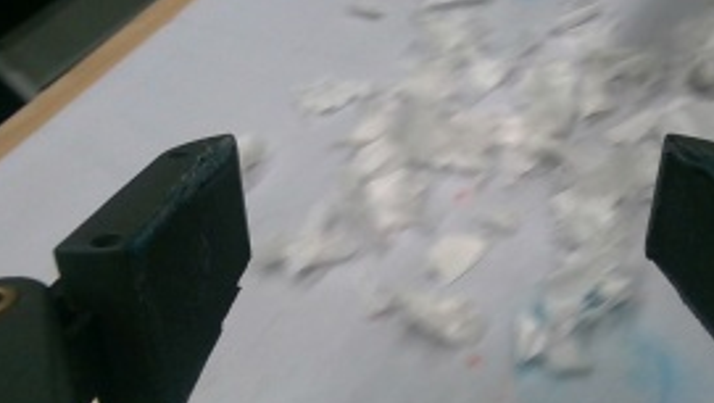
Operator: Please identify which of the spot at pixel 546,154 and the spot at pixel 522,314 is nearest the camera. Return JSON.
Robot: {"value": "spot at pixel 522,314"}
Operator: Work out how far the spot at pixel 391,135 is from the camera's viewpoint. (Unit: inches) Return JSON.
Robot: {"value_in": 10.5}
Operator: what is distance of the spot at pixel 580,188 to the camera
(Unit: inches) Return JSON.
Robot: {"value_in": 8.0}
